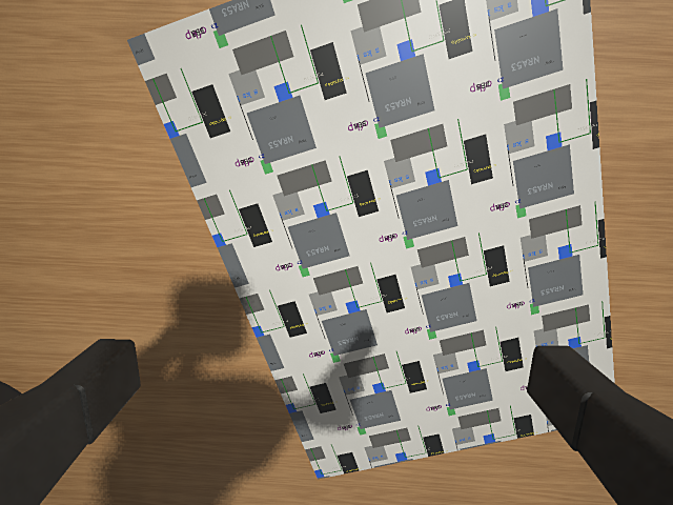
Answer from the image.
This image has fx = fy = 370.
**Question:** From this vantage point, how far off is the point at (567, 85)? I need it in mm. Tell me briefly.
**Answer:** About 177 mm.

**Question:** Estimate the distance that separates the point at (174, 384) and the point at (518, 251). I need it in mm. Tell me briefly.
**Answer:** Straight line: 231 mm.

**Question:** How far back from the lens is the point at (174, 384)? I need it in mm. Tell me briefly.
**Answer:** Its depth is about 243 mm.

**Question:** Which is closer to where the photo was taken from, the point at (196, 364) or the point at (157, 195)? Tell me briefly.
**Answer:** The point at (157, 195), it seems.

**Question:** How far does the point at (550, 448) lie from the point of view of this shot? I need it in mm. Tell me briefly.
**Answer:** It's about 255 mm away.

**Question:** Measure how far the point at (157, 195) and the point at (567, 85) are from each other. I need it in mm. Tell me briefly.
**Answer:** That's roughly 217 mm.

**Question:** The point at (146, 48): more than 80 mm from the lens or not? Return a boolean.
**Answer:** true

